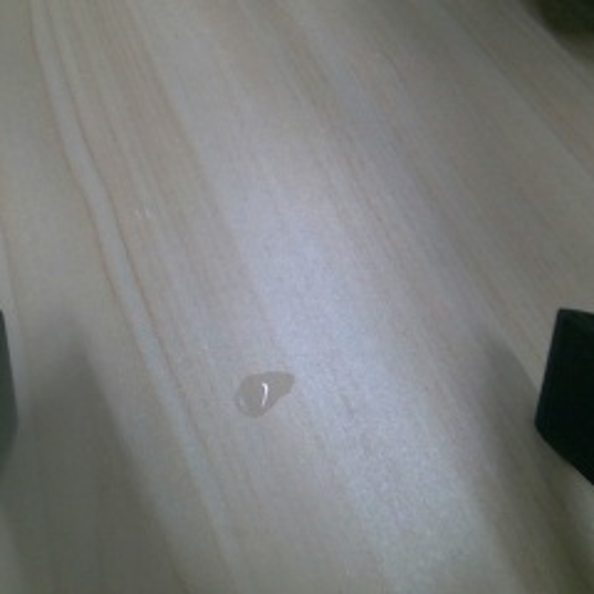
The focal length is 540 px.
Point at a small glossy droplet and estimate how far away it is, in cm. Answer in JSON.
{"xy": [266, 387], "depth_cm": 10.0}
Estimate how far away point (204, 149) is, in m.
0.13
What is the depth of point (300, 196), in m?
0.12
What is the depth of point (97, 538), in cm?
8.8
